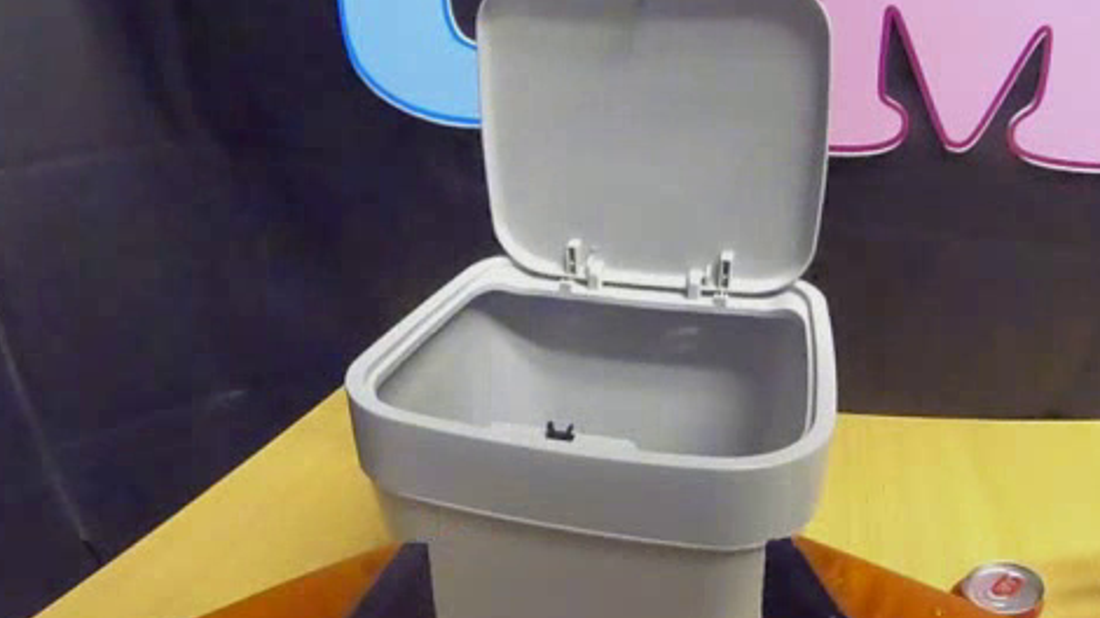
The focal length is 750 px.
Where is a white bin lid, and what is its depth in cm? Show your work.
Location: (651, 64)
Edge pixels: (480, 131), (827, 131)
Span in pixels = 827 - 480 = 347 px
Physical span ≈ 19.6 cm
Distance from the camera = focal length · physical span / span in pixels = 750 · 19.6 / 347 = 42.4 cm
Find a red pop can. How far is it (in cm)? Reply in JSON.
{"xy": [1005, 586], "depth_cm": 36.3}
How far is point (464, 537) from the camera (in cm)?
27.9
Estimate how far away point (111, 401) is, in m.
0.752
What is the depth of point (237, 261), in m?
0.789
